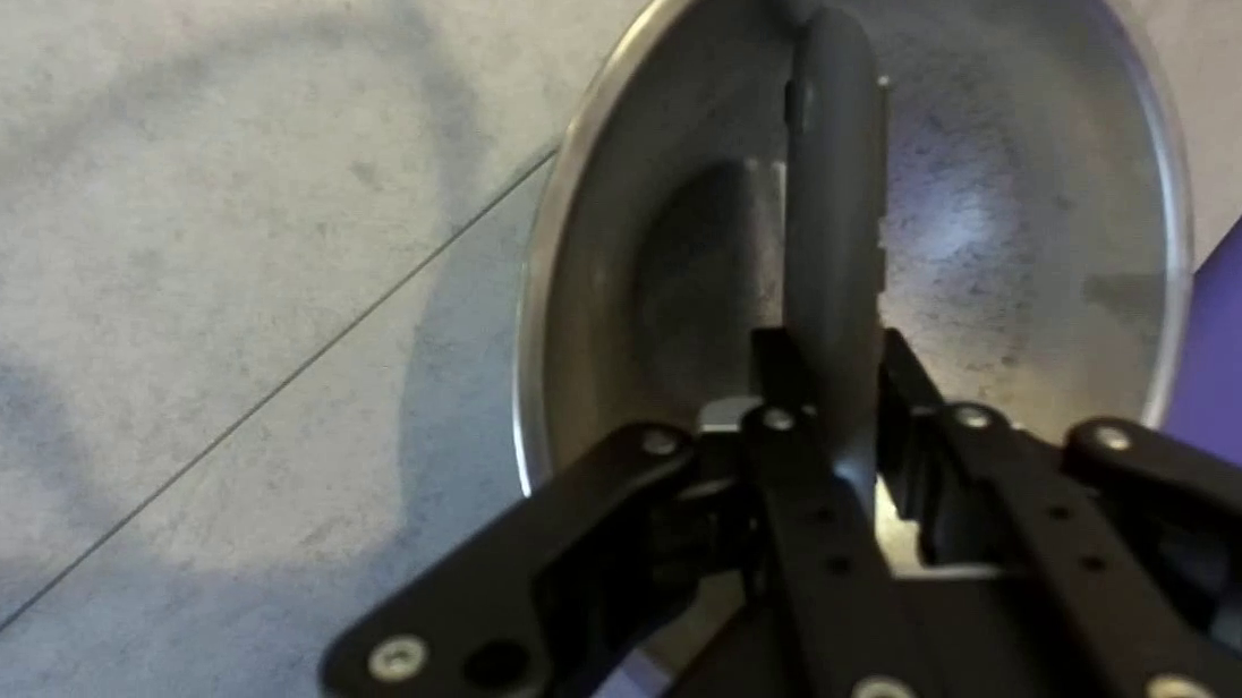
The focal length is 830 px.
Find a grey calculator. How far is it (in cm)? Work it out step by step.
Pixel: (838, 189)
Edge pixels: (784, 262), (884, 264)
Span in the image = √((884 − 784)² + (264 − 262)²) = 100 px
Physical span ≈ 1.9 cm
Depth = focal length × physical span ÷ span in the image = 830 × 1.9 ÷ 100 = 15.8 cm
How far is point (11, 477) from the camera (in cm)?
17.8
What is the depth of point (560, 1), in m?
0.22
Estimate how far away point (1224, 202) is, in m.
0.37
